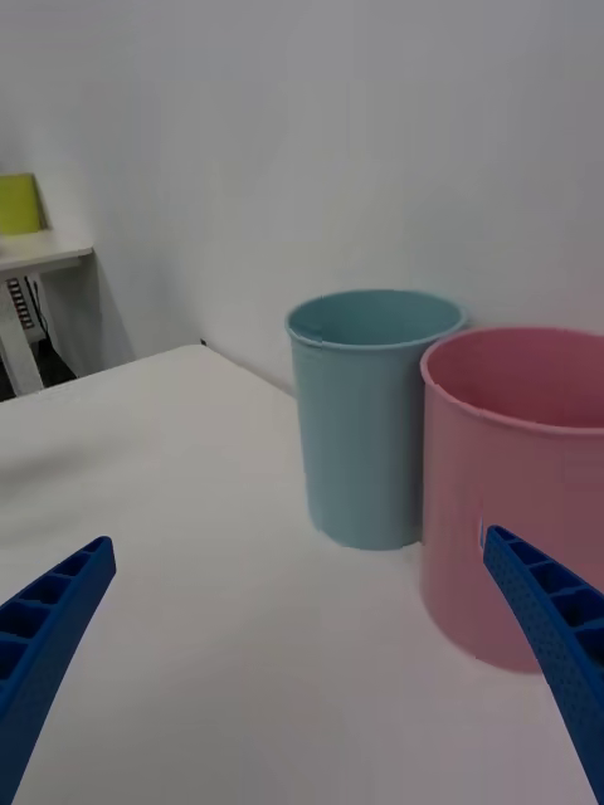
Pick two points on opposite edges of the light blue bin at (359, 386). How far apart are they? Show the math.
Real size ≈ 26.1 cm
Edge pixels: (329, 535), (382, 290)
Apparent size = sqrt((382 - 329)^2 + (535 - 290)^2) = 251 px
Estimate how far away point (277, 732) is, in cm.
34.8
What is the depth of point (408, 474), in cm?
44.7
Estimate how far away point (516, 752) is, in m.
0.325
